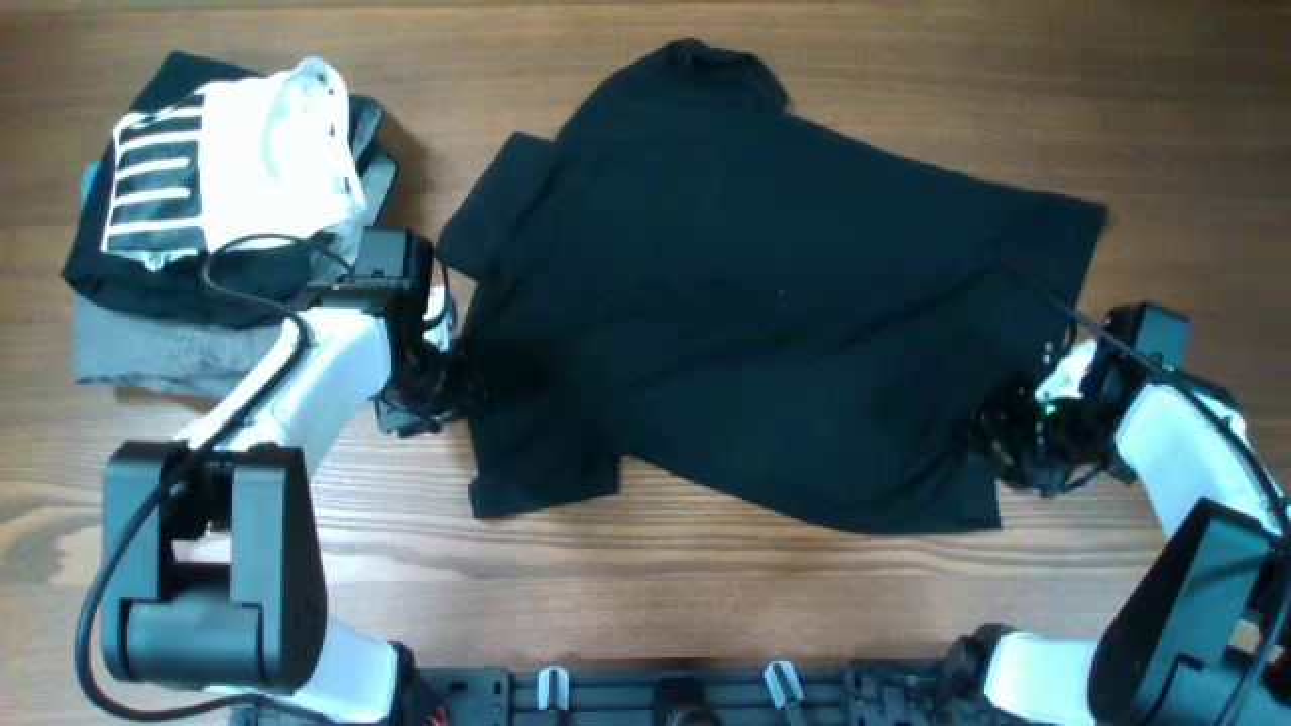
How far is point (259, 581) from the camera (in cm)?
44.5
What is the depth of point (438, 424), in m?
0.818
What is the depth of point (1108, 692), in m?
0.468
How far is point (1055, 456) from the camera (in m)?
0.754
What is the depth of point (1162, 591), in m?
0.456
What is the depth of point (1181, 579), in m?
0.444
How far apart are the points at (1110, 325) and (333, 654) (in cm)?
63.4
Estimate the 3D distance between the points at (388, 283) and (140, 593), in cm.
32.1
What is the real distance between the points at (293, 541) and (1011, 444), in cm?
59.5
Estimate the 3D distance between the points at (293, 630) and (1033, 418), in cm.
59.8
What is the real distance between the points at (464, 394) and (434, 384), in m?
0.042
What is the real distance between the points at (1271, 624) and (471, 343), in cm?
60.8
